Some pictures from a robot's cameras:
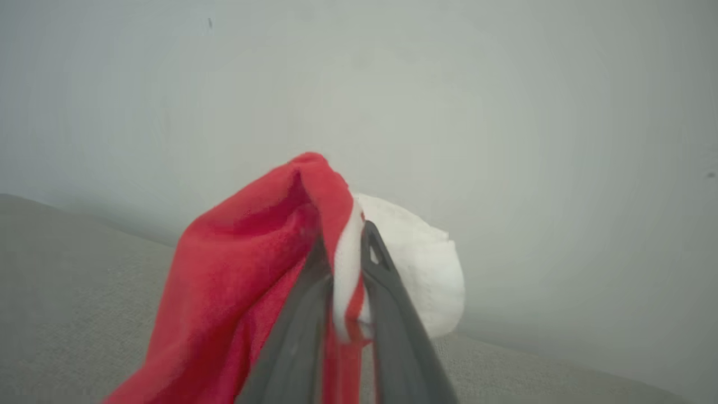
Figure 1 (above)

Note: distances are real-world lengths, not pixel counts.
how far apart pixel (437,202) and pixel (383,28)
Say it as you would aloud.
eight inches
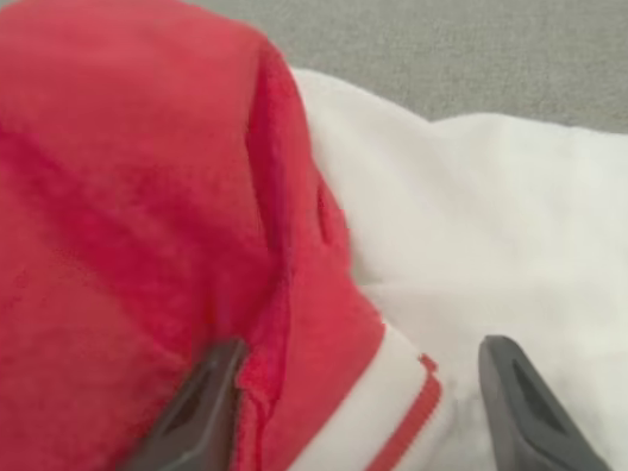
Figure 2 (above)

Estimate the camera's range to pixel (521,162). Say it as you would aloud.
six inches
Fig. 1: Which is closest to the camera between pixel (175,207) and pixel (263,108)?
pixel (263,108)
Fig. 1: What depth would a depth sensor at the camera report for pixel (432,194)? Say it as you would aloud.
fourteen inches
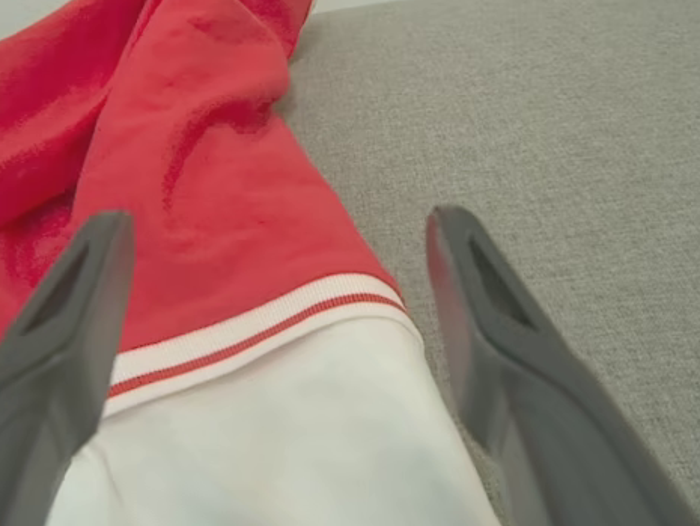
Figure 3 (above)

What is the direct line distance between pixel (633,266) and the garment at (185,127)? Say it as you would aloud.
six inches
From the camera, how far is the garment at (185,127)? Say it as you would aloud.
ten inches
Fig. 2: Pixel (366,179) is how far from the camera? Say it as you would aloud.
six inches
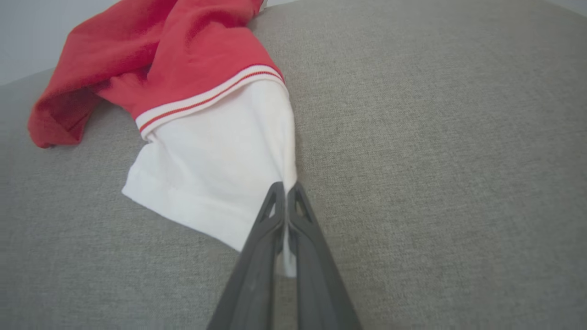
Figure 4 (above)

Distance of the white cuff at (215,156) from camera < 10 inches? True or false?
true
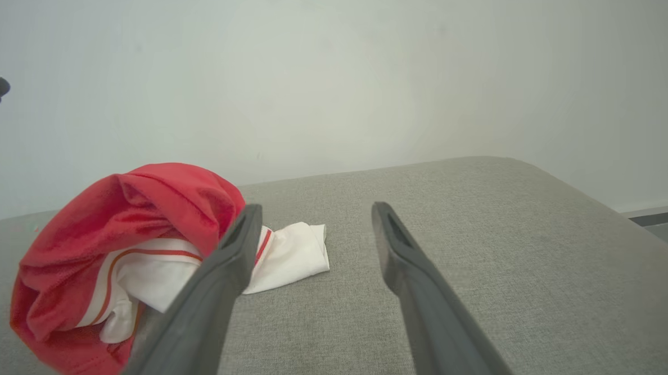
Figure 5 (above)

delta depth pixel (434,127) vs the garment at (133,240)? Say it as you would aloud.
seventeen inches
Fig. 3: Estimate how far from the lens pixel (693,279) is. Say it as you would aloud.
nine inches
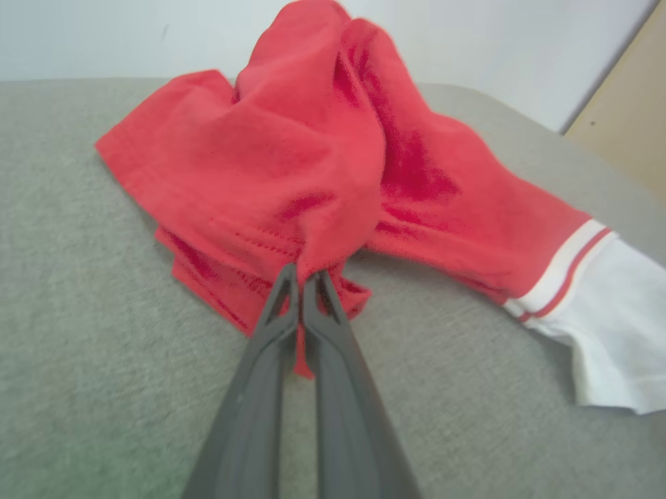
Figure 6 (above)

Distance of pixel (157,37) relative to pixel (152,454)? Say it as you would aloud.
nineteen inches
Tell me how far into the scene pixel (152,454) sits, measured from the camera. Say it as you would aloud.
four inches
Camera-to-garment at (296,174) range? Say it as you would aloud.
five inches
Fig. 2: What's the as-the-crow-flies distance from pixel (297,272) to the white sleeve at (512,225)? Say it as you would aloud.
two inches
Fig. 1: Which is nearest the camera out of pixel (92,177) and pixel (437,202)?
pixel (437,202)
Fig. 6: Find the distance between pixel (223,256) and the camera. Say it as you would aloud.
five inches
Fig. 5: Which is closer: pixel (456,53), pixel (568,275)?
pixel (568,275)
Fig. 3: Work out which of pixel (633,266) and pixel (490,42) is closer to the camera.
pixel (633,266)
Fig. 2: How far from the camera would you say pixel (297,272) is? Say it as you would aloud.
four inches
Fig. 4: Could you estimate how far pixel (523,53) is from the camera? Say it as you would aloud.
six inches
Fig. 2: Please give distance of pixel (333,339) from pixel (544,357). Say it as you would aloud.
two inches
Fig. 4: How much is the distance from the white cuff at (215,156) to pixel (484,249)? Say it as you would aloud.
six inches
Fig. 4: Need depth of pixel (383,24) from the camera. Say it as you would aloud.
nine inches
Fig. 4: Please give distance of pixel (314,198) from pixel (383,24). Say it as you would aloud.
eight inches
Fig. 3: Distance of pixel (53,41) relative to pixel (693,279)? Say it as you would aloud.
ten inches
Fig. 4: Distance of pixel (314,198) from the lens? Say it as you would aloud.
five inches
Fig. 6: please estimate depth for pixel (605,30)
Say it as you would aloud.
thirty-seven inches
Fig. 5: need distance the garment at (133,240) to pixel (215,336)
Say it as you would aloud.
six inches
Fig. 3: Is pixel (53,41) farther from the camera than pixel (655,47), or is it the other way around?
pixel (655,47)
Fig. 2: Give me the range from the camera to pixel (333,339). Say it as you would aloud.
four inches
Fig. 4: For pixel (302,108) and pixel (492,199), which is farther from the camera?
pixel (302,108)
